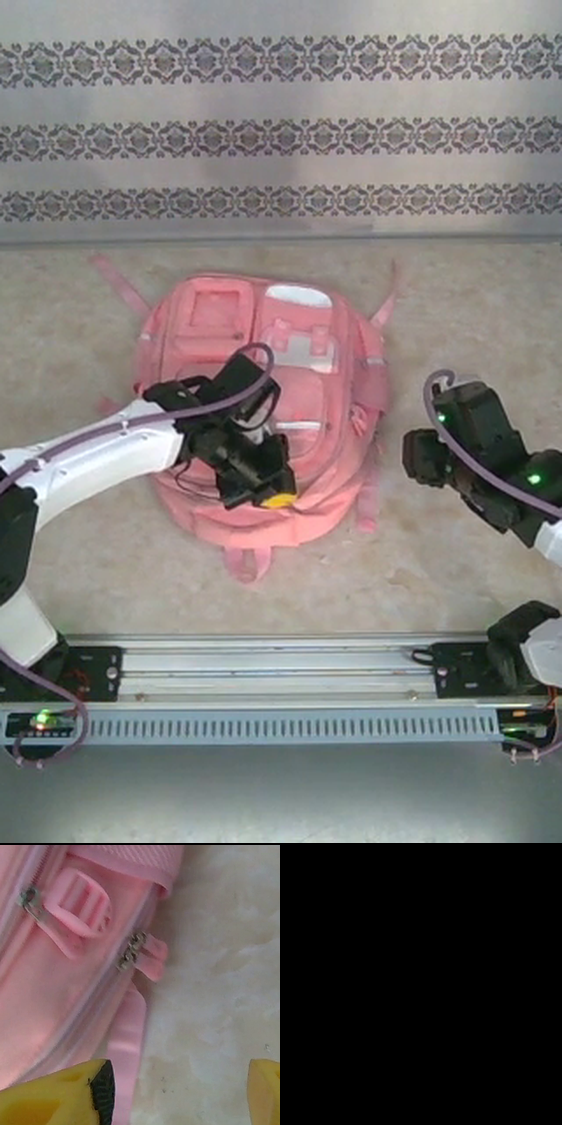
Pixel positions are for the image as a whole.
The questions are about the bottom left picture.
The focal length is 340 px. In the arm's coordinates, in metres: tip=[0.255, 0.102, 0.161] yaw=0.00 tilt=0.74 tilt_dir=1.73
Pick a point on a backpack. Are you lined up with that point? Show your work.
Backpack: at (4, 908)
Spot straight below the gripper: (214, 1051)
Error right in the image ≈ -0.091 m
Error up in the image ≈ 0.070 m
Image right, in the arm's axes = (cos(yaw), sin(yaw)) = (cos(0.00), sin(0.00)) = (1.000, 0.000)
Image up, in the arm's axes = (-sin(yaw), cos(yaw)) = (0.000, 1.000)
Move = error right · image right + error up · image up = -0.091 · (1.000, 0.000) + 0.070 · (0.000, 1.000) = (-0.091, 0.070) m
Goal = tip + move = (0.255, 0.102) + (-0.091, 0.070) = (0.164, 0.172) m
Distance to move = √((-0.091)² + 0.070²) = 0.115 m
Lined up (within 0.02 m)? 0.115 ≥ 0.02, so no
